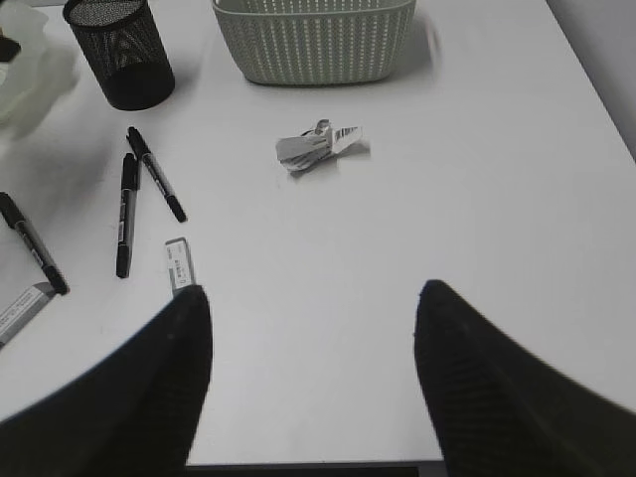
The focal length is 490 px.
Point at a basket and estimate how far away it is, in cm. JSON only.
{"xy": [283, 42], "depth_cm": 46.5}
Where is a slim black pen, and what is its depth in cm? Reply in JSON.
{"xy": [131, 168], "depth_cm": 44.7}
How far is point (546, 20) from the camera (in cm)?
55.5
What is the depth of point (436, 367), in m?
0.105
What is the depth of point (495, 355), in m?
0.085
